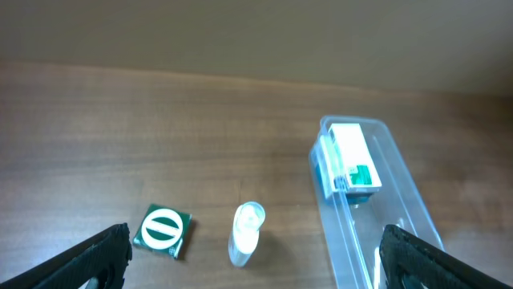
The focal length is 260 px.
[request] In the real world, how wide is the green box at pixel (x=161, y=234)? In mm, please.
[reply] 63 mm
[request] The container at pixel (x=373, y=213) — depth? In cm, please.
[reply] 47.4 cm
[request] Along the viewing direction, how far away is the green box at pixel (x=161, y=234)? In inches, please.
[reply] 14.5 in
